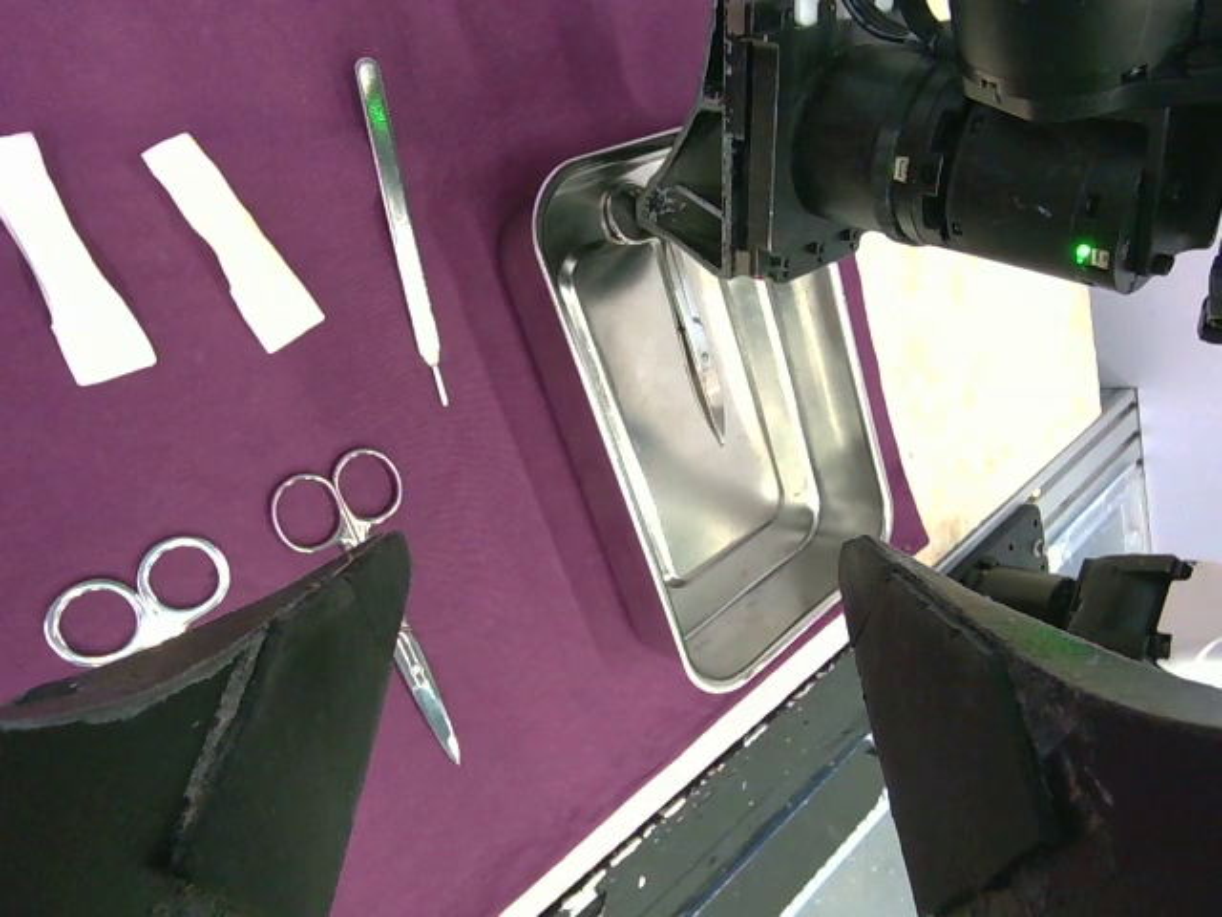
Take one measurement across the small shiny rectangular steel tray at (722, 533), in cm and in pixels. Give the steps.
Physical size ≈ 23.9 cm
Opposite edges: (627, 145), (798, 634)
Apparent size = √((798 − 627)² + (634 − 145)²) = 518 px
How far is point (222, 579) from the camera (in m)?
0.255
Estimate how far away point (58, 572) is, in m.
0.228
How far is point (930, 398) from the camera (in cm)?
50.1
